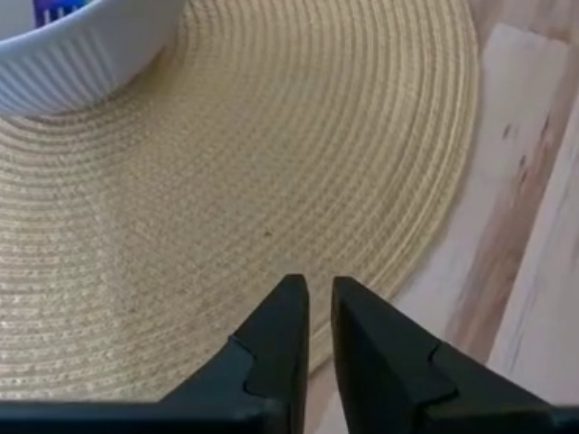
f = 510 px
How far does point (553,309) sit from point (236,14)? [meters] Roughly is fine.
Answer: They're about 0.19 meters apart.
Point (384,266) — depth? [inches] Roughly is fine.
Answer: It's roughly 8 inches from the lens.
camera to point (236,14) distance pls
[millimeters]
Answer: About 247 millimeters from the camera.
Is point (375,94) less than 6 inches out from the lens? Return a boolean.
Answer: False
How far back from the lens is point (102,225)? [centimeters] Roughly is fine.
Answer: Maybe 20 centimeters.
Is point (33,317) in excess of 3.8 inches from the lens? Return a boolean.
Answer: True
